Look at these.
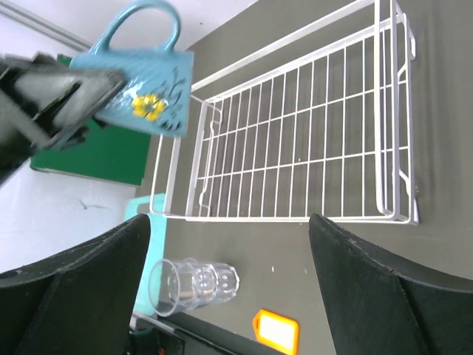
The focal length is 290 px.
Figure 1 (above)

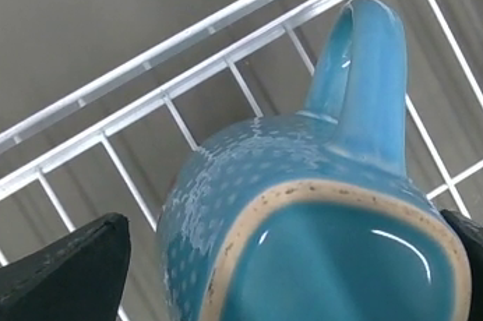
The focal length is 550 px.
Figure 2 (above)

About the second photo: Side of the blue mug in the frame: right.
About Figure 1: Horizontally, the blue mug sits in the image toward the left.
